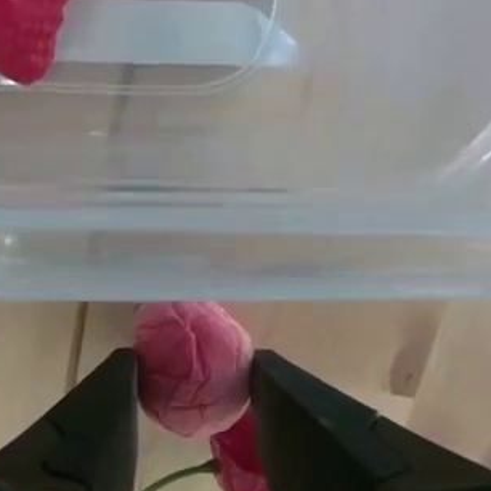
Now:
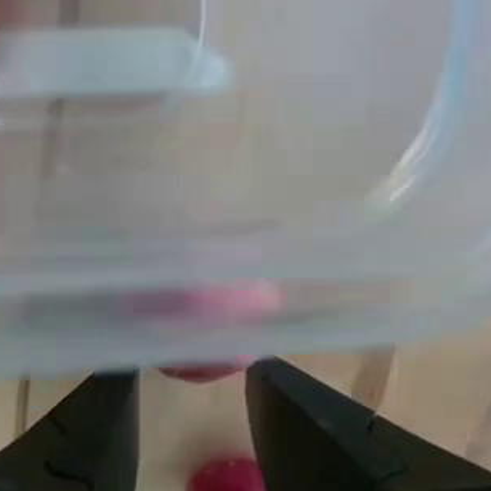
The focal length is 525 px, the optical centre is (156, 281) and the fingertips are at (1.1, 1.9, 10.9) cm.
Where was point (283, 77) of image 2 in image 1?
[351, 60]
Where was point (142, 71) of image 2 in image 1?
[211, 43]
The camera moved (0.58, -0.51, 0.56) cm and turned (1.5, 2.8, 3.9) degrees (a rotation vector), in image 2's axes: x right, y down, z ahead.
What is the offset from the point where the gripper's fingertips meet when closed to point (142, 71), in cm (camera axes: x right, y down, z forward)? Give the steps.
In image 1: (211, 43)
Lens distortion: small
Corrected for the turn = (211, 43) rotated by (-1.5, -2.8, -3.9) degrees = (169, 58)
Parallax in x = 169 − 142 = 27 px
Pixels from centre = 169 − 156 = 13 px
Depth = (focal length × move right − pixels from centre × move ahead) / parallax = (525 × 0.58 − 13 × 0.56) / 27 = (304.5 − 7.28) / 27 = 297.22 / 27 = 11.0 cm
Right of the camera = (x − centre x) × depth / focal length = (142 − 156) × 11.0 / 525 = -0.3 cm
Down from the camera = (y − centre y) × depth / focal length = (71 − 281) × 11.0 / 525 = -4.4 cm
From the fingertips = (right, down, depth) − fingertips = (-0.3, -4.4, 11.0) − (1.1, 1.9, 10.9) = (-1.4, -6.3, 0.1) cm
Between the fingers? no
